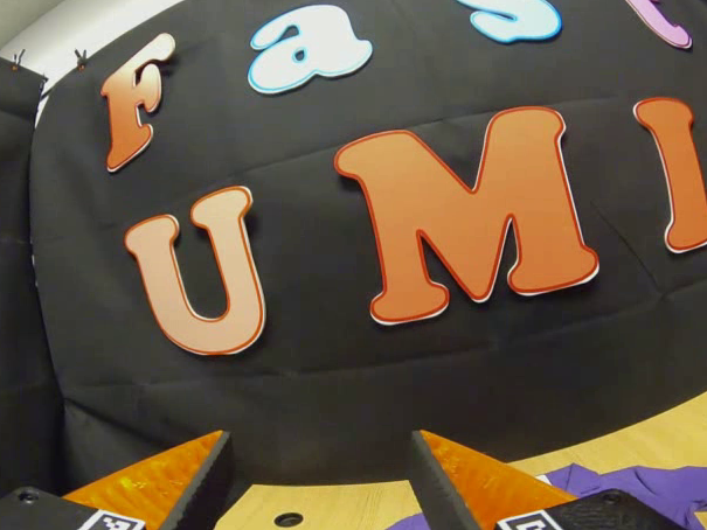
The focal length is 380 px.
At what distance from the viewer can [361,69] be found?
603 mm

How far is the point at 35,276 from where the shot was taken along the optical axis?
2.386 feet

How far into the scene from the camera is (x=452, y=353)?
0.589 meters

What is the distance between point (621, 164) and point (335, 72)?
546 mm

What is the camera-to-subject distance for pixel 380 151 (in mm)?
580

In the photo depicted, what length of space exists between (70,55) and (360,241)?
128.7 cm

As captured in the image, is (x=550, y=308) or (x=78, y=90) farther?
(x=78, y=90)

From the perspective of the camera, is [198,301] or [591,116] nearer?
[591,116]

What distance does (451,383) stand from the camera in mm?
602

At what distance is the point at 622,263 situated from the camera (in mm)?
516

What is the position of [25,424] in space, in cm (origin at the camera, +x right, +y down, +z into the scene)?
(-78.6, 44.6, 56.1)

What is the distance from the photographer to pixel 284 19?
2.121 ft

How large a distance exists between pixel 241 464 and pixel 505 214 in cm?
79.0

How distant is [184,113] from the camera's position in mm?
694

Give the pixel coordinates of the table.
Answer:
(658, 446)

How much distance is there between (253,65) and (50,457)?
46.63 inches

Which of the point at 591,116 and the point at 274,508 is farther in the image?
the point at 274,508

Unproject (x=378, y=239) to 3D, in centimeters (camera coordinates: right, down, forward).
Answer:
(3.9, -4.5, 58.9)

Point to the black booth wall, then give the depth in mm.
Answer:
[388, 357], 613 mm
